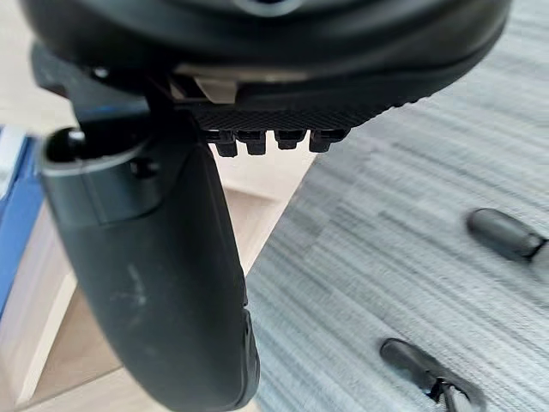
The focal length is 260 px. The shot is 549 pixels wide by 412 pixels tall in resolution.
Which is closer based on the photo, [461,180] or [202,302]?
[202,302]

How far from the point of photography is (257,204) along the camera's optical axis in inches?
25.68

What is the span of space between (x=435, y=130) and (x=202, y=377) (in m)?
0.610

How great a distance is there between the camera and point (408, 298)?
0.535 m

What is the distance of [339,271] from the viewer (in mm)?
601

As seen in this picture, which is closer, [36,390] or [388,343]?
[36,390]

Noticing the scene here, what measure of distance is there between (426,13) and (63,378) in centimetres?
62.5

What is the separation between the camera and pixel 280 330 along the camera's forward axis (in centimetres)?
65.7

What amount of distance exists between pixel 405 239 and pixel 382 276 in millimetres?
93

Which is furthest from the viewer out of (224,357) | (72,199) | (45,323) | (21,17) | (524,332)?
(524,332)

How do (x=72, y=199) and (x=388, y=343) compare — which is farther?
(x=388, y=343)

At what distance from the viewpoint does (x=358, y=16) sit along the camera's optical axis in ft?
0.129

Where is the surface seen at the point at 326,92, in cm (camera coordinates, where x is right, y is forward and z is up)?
(1.0, 5.5, 2.4)

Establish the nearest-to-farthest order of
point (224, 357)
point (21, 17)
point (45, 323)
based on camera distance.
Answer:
1. point (224, 357)
2. point (21, 17)
3. point (45, 323)

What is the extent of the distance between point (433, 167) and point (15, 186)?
68.5 cm

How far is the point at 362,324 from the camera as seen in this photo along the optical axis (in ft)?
1.872

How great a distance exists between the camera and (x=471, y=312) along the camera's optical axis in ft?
1.594

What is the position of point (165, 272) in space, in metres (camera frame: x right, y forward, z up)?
(-0.024, 0.054, -0.013)

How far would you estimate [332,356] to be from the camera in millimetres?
594

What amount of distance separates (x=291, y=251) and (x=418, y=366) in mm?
349

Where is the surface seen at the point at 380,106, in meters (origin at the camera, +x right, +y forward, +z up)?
(0.025, 0.064, 0.025)

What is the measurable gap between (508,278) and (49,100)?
686mm

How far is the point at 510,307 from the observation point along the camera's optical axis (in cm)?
46.1
